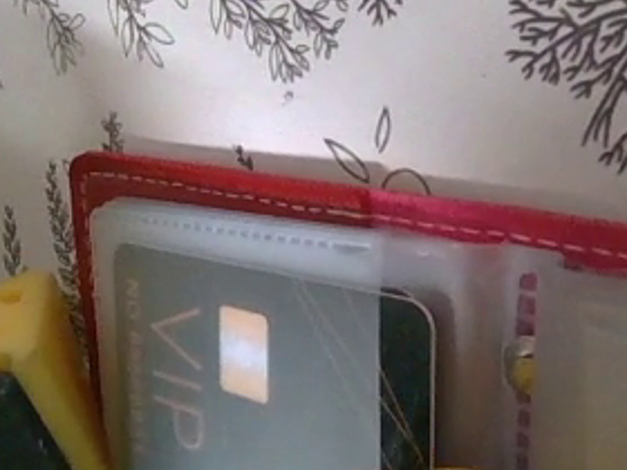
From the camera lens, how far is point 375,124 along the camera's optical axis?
101mm

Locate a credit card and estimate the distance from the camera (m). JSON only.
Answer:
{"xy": [218, 426], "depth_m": 0.126}

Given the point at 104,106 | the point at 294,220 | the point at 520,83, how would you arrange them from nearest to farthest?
the point at 520,83 < the point at 294,220 < the point at 104,106

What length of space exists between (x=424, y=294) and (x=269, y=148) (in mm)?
29

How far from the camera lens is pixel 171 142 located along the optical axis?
0.127 m

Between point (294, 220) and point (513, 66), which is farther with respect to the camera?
point (294, 220)

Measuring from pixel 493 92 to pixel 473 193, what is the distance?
0.037ft

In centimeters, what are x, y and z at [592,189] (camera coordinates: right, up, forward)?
(2.7, 0.4, 8.3)

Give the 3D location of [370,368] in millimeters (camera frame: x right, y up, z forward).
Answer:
(7, -16, 107)

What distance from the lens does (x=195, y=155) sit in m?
0.124

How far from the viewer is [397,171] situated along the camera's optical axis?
100 mm

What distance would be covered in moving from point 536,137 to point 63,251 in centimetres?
9.2

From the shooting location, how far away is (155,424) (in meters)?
0.134

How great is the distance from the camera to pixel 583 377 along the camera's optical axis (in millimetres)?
89

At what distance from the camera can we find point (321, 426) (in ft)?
0.373

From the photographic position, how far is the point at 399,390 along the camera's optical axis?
4.10 inches

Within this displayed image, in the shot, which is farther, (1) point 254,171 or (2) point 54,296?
(2) point 54,296
